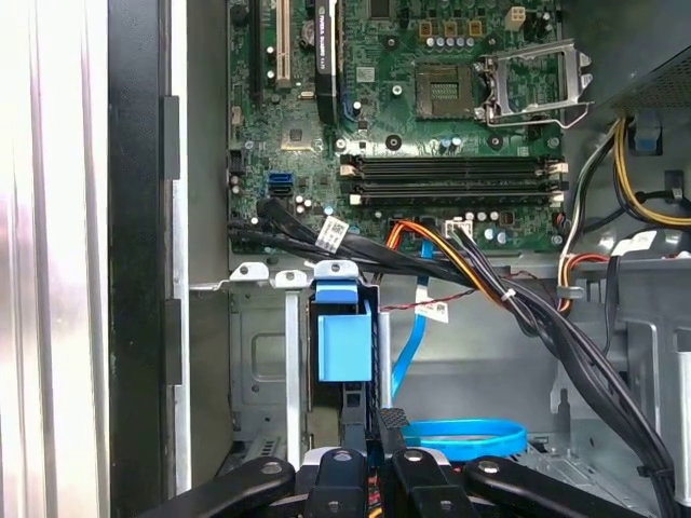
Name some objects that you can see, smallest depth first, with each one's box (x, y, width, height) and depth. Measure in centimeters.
blue plastic latch: [315, 280, 43, 24], 16.4 cm
blue plastic latch: [317, 301, 55, 81], 16.8 cm
blue plastic latch: [402, 419, 126, 43], 17.1 cm
black cable bundle: [230, 200, 450, 318], 21.0 cm
blue flat cable: [392, 241, 42, 159], 25.7 cm
yellow cable: [614, 119, 77, 107], 28.9 cm
red wire: [558, 253, 51, 59], 29.2 cm
metal CPU socket bracket: [475, 40, 118, 90], 31.0 cm
green motherboard: [229, 0, 334, 253], 31.2 cm
blue plastic latch: [633, 110, 29, 45], 32.3 cm

